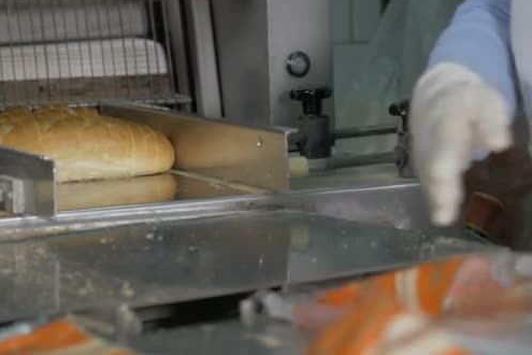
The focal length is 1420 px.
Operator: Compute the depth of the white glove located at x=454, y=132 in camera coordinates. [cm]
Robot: The white glove located at x=454, y=132 has a depth from the camera of 120.0 centimeters.
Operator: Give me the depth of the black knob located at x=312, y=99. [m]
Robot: The camera sees the black knob located at x=312, y=99 at a depth of 1.672 meters.
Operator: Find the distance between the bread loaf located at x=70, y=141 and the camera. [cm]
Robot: The estimated depth of the bread loaf located at x=70, y=141 from the camera is 168.0 centimeters.
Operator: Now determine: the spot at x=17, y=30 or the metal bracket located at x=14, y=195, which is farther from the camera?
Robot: Comparing the metal bracket located at x=14, y=195 and the spot at x=17, y=30, the more distant object is the spot at x=17, y=30.
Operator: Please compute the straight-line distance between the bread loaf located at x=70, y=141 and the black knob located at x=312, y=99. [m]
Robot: A string stretched from the bread loaf located at x=70, y=141 to the black knob located at x=312, y=99 would measure 0.291 meters.
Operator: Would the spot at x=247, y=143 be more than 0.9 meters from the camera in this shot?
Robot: yes
